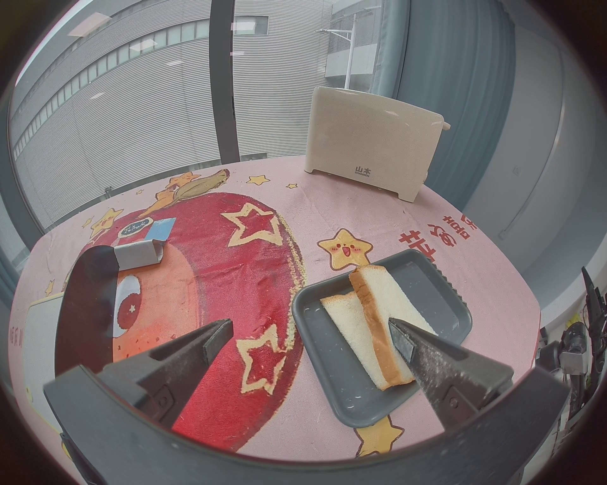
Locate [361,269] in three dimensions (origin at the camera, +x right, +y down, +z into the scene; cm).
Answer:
(4.1, 1.9, 11.4)

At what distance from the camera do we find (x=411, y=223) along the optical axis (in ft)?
0.76

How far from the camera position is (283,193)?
10.17 inches

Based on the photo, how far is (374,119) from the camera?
0.21 m

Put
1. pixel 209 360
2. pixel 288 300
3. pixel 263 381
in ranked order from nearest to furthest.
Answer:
pixel 209 360, pixel 263 381, pixel 288 300

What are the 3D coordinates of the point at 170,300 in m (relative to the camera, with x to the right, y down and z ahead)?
(-0.120, 0.053, 0.120)

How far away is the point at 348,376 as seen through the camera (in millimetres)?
91

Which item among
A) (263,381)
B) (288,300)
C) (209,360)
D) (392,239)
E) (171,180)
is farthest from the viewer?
(171,180)

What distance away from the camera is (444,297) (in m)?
0.14

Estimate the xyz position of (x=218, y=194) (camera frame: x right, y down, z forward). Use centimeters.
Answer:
(-14.1, -7.9, 24.9)

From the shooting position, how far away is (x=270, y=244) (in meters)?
0.18

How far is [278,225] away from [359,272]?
0.395ft

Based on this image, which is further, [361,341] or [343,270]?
[343,270]

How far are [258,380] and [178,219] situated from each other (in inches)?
8.68

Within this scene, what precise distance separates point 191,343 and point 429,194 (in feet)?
1.51

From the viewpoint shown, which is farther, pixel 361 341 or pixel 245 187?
pixel 245 187

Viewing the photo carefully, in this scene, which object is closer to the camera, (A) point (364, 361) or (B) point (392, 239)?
(A) point (364, 361)

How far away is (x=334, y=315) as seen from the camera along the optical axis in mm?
117

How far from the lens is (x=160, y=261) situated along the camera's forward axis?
14.8cm

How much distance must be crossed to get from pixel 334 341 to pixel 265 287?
0.235 ft

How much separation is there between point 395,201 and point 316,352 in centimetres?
27.7

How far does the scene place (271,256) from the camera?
0.17 m

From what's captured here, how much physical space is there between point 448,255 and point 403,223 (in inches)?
3.15
